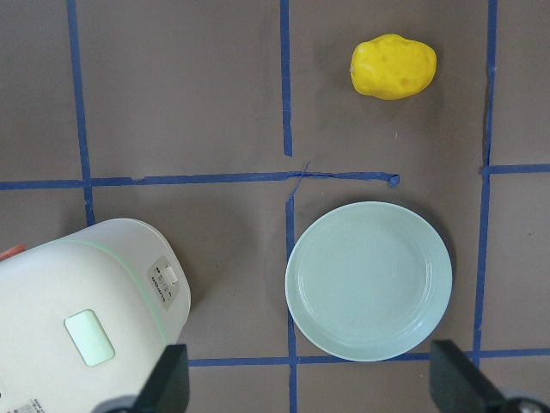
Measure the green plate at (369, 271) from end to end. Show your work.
Physical span ~ 20.1 cm
Edge pixels: (285, 281), (451, 281)
Apparent span = 451 - 285 = 166 px
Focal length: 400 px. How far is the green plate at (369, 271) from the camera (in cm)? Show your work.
Distance from the camera = focal length * physical span / apparent span = 400 * 20.1 / 166 = 48.4 cm
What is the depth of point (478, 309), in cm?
50.6
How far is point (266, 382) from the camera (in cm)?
52.2
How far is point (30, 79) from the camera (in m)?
0.463
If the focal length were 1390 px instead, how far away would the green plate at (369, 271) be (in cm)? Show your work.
Distance from the camera = focal length * physical span / apparent span = 1390 * 20.1 / 166 = 168.3 cm
